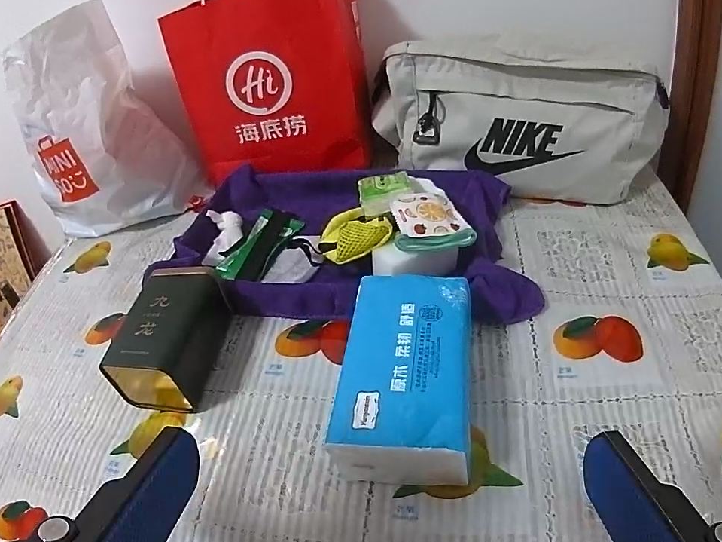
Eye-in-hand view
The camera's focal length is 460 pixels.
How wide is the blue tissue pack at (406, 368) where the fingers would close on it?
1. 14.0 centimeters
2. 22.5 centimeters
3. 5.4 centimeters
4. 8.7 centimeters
4.
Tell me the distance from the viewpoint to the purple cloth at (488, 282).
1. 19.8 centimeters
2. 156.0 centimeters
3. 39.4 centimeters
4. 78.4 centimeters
3.
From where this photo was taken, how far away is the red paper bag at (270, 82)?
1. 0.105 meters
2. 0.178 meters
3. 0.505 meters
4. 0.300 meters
3.
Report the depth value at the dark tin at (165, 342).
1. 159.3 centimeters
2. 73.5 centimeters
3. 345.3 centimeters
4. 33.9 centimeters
4.
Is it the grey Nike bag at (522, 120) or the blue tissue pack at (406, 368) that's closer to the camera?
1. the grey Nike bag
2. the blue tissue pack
2.
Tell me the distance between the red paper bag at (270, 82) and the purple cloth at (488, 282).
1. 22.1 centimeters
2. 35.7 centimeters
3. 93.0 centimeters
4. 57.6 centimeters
2.
